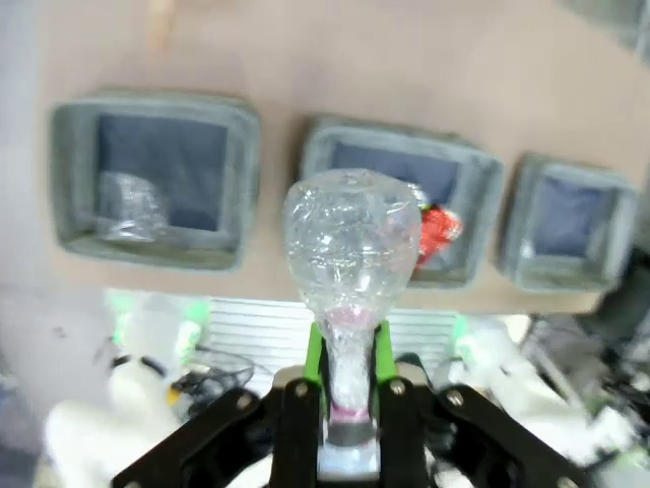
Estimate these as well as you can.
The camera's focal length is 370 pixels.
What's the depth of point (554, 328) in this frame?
204.3 centimeters
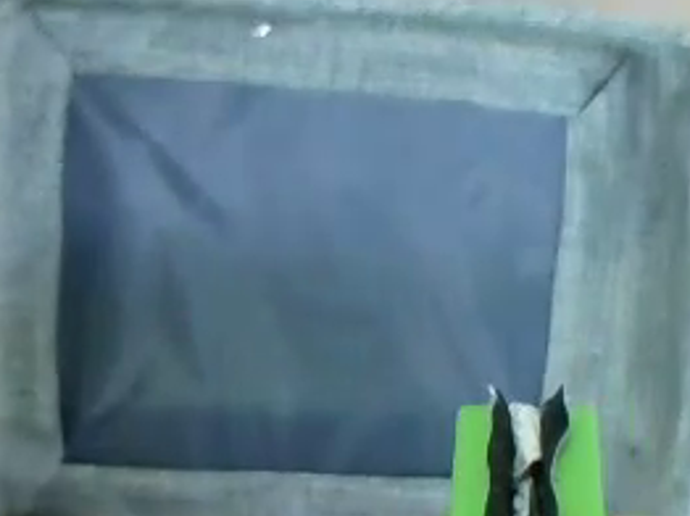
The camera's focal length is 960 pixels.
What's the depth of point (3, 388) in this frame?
37.4 centimeters
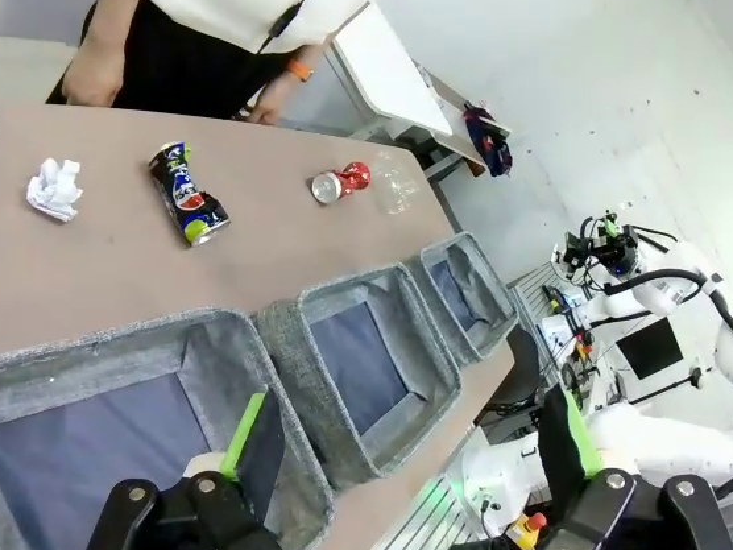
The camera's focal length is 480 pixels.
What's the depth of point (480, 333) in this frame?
98.2 centimeters
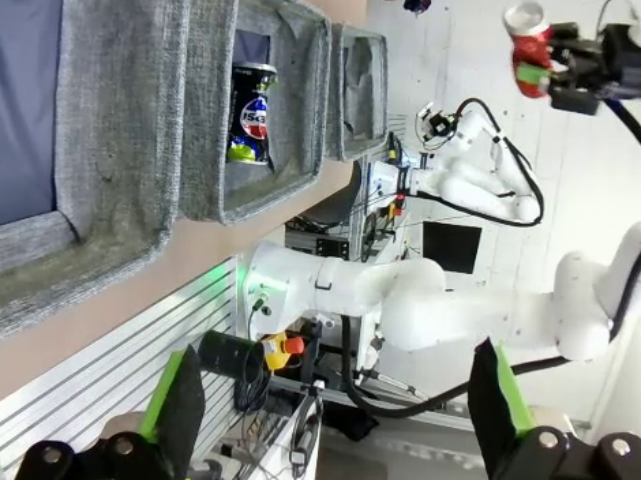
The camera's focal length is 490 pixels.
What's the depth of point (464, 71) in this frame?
327.6 centimeters
